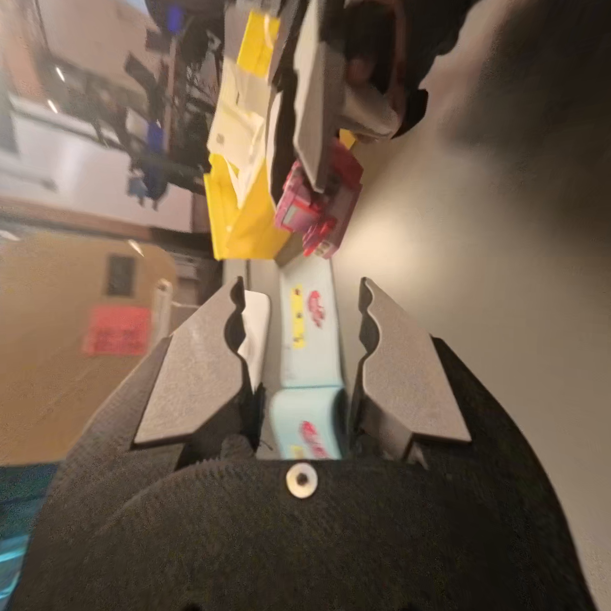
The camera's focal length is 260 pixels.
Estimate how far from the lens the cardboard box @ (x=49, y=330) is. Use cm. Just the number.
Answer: 38.3
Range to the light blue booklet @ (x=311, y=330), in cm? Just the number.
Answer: 34.6
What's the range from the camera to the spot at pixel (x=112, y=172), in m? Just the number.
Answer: 4.207
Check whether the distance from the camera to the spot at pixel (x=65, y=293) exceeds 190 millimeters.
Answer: Yes
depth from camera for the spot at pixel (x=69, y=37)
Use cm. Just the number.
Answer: 384.0
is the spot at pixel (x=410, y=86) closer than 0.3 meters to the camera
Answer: Yes
